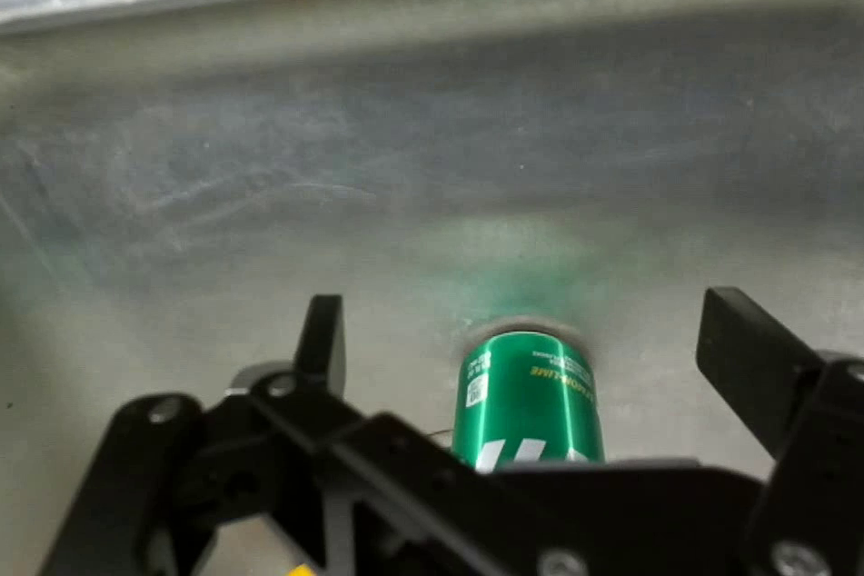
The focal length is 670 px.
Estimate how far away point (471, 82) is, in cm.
20.9
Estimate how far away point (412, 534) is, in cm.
8.0
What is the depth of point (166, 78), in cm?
22.2
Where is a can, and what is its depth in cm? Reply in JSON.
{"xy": [526, 400], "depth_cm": 22.0}
